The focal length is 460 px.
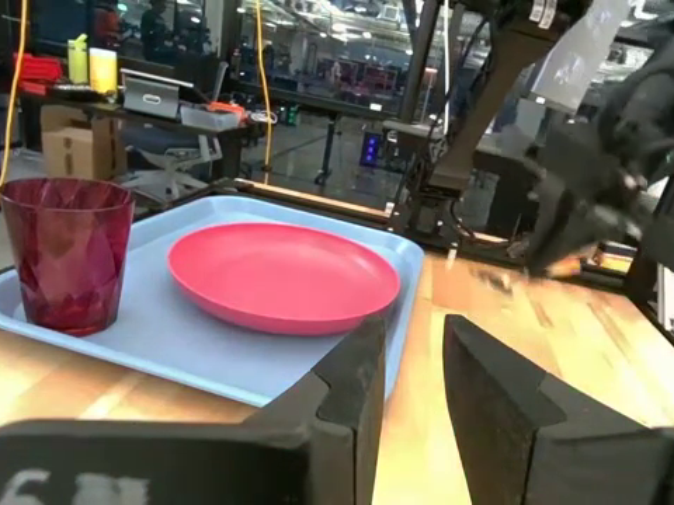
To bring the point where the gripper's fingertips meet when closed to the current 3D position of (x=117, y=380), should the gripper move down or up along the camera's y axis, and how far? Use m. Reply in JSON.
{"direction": "down", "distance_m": 0.078}

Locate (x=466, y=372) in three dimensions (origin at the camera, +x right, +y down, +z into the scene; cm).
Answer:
(2.4, 2.2, 8.2)

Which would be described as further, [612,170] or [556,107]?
[556,107]

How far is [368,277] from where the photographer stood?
1.838 feet

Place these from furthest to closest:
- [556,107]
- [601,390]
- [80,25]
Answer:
[80,25]
[556,107]
[601,390]

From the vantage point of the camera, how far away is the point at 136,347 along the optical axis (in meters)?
0.40

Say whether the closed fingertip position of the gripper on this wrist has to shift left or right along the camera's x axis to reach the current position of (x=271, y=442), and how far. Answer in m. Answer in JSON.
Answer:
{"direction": "left", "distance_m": 0.023}

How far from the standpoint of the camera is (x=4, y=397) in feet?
1.08

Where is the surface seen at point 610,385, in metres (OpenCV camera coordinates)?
(0.297, 0.145, 0.470)

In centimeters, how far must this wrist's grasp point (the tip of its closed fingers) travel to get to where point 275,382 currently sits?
29.8

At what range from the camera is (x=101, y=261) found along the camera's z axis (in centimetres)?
37.7

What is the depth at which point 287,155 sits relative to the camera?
12.804ft

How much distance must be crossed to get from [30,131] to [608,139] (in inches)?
166.89

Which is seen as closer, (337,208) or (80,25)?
(337,208)

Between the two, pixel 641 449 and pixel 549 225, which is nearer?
pixel 641 449

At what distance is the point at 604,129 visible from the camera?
1.095ft

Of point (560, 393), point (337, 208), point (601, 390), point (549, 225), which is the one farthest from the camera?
point (337, 208)

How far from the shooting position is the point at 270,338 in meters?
0.44

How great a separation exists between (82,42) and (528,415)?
2.90m

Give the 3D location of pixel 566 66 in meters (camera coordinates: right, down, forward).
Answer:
(0.585, -0.475, 1.115)

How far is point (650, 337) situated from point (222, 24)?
3.48 meters

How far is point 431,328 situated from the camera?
0.52m

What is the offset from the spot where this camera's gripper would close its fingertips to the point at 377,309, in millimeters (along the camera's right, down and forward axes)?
(23, 37, 349)

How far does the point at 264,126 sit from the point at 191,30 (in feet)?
4.46

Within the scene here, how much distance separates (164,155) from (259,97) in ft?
2.62

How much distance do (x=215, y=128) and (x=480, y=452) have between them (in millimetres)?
2243

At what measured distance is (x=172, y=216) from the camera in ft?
2.07
